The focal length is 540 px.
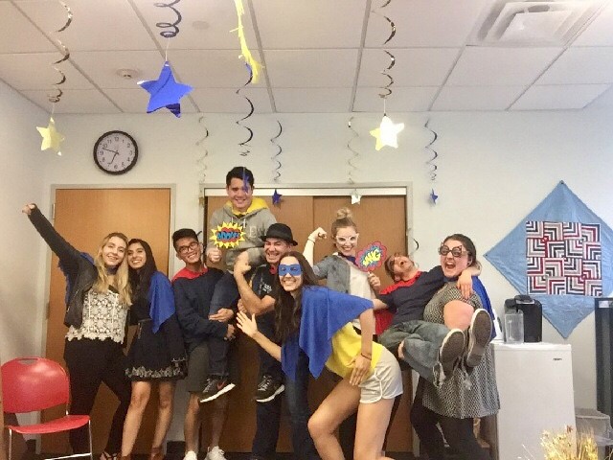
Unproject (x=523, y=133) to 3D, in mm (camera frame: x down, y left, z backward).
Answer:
(-762, -1717, -4258)

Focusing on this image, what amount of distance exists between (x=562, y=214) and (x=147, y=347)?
3202 millimetres

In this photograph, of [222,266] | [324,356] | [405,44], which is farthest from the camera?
[222,266]

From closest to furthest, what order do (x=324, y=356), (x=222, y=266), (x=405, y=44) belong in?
(x=324, y=356) → (x=405, y=44) → (x=222, y=266)

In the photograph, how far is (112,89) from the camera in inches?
149

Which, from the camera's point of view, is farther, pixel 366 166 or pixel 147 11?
pixel 366 166

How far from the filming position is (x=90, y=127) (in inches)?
170

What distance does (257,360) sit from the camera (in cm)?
405

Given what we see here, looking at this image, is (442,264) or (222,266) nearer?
(442,264)

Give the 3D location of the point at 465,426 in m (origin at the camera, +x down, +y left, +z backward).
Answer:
(0.98, -0.79, -2.68)

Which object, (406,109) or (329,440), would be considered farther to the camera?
(406,109)

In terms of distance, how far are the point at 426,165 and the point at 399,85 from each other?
77cm

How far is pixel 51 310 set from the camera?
416cm

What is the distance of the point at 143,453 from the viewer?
3.97 m

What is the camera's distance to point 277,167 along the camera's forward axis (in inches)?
168

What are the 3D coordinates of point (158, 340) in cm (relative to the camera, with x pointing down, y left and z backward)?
(70, 93, -339)

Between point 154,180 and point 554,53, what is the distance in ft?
9.73

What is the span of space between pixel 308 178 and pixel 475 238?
1.38 meters

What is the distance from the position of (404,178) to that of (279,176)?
0.99m

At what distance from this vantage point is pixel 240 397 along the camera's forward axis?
404 centimetres

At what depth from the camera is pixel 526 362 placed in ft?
11.4

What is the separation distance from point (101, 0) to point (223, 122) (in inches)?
68.4

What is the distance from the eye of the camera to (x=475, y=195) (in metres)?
4.22
